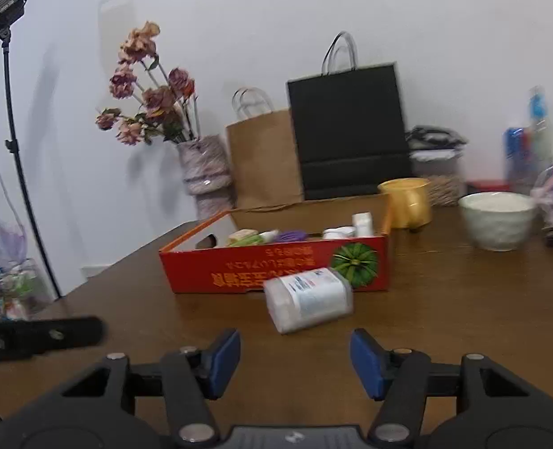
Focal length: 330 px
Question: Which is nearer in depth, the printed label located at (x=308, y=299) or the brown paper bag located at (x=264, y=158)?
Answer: printed label

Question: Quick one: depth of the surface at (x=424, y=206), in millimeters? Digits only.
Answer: 563

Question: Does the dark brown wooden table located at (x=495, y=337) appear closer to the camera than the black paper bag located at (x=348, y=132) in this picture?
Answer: Yep

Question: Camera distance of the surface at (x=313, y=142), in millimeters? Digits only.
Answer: 737

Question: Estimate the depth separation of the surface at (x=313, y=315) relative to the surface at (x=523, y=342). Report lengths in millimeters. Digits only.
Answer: 103

